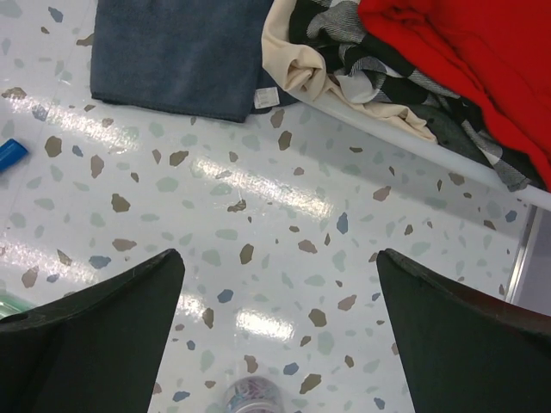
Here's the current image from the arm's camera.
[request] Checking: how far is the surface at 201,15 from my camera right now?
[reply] Close to 319 millimeters.
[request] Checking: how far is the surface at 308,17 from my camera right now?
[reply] Close to 221 millimeters.
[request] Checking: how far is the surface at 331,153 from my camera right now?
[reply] Close to 348 millimeters.
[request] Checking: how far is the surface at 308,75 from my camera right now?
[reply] Close to 207 millimeters.
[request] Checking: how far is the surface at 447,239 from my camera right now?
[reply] Close to 370 millimeters.
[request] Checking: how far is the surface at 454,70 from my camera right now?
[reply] Close to 221 millimeters.
